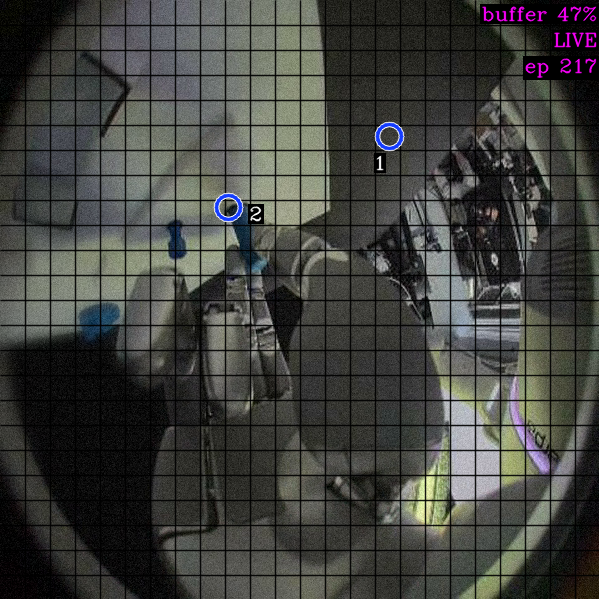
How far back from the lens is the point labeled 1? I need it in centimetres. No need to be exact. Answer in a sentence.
Seen from the camera, the point labeled 1 lies at a depth of 11 cm.

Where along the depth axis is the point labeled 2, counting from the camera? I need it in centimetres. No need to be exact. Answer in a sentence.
The point labeled 2 sits 12 cm from the camera.

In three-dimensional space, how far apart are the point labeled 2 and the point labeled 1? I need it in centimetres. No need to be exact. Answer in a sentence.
Going straight from the point labeled 2 to the point labeled 1 covers 15 cm.

